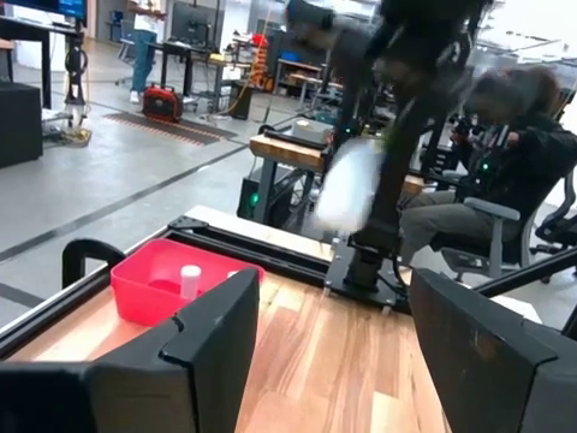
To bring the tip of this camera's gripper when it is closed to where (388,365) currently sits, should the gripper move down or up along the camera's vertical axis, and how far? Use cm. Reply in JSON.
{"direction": "down", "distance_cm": 19.0}

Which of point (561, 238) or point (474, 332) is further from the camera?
point (561, 238)

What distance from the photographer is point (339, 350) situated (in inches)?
21.76

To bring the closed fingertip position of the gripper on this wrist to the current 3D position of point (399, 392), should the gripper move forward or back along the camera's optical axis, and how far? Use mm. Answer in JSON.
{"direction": "forward", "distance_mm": 388}

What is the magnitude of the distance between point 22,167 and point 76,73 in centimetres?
145.2

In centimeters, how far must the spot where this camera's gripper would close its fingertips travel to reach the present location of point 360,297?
57.5

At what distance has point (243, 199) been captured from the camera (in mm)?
2317

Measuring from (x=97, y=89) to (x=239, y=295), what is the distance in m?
6.283

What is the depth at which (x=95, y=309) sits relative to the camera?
540 millimetres

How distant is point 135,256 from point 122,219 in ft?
7.451

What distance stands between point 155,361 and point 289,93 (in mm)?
5284

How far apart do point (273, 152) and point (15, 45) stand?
10.308 ft

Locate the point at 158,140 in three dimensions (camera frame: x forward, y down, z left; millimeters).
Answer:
(4514, -870, 1483)

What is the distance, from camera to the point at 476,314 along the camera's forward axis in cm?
7.4

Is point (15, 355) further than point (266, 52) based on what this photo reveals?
No

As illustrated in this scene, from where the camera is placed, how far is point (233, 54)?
4.949 meters

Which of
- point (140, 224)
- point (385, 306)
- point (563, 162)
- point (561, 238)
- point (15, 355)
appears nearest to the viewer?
point (15, 355)

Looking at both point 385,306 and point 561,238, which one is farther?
point 561,238

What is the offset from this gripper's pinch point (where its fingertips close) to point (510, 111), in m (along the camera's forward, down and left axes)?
(0.396, -0.161, -0.281)

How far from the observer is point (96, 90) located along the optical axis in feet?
18.070

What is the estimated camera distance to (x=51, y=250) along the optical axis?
85.29 inches

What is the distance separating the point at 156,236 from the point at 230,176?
3.186 m

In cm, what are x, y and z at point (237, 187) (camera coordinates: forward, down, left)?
(360.7, -26.9, 46.4)

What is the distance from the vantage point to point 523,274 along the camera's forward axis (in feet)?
1.955

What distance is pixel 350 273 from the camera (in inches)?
26.96

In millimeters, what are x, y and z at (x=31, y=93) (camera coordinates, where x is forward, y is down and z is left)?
(3036, -937, 1950)

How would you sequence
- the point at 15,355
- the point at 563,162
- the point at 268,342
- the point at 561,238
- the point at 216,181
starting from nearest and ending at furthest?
the point at 15,355 < the point at 268,342 < the point at 563,162 < the point at 561,238 < the point at 216,181
